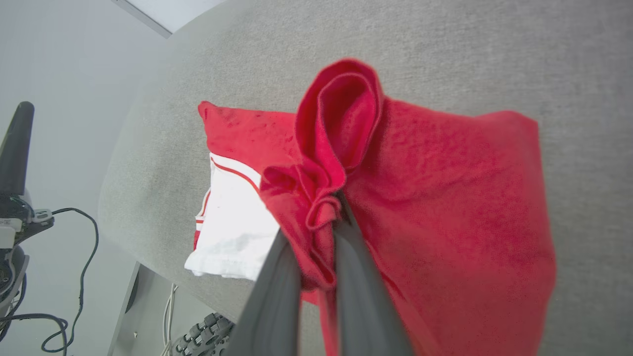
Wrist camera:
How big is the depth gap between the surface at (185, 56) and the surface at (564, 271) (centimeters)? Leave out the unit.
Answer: 32.7
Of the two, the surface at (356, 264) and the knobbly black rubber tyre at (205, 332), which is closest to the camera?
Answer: surface at (356, 264)
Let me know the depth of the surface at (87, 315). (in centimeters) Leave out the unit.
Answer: 79.6
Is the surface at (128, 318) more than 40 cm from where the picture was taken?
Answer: yes
